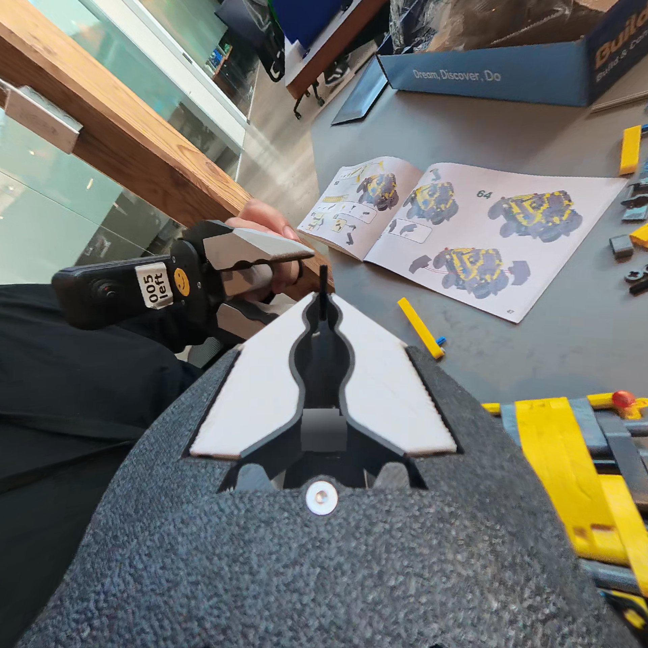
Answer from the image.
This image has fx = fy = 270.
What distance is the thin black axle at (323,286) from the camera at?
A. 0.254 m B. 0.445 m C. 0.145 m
C. 0.145 m
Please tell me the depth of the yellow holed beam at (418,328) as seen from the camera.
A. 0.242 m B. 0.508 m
A. 0.242 m
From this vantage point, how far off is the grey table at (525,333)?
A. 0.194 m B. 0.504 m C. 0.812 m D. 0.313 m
A. 0.194 m
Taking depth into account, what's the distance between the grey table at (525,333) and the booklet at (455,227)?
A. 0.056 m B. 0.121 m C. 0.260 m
B. 0.121 m
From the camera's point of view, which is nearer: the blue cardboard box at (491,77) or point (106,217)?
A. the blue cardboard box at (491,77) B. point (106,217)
A. the blue cardboard box at (491,77)
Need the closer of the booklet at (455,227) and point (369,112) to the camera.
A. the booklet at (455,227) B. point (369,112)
A. the booklet at (455,227)
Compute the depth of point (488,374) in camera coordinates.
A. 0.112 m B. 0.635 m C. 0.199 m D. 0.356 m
C. 0.199 m
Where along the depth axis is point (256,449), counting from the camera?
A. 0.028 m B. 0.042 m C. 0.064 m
C. 0.064 m
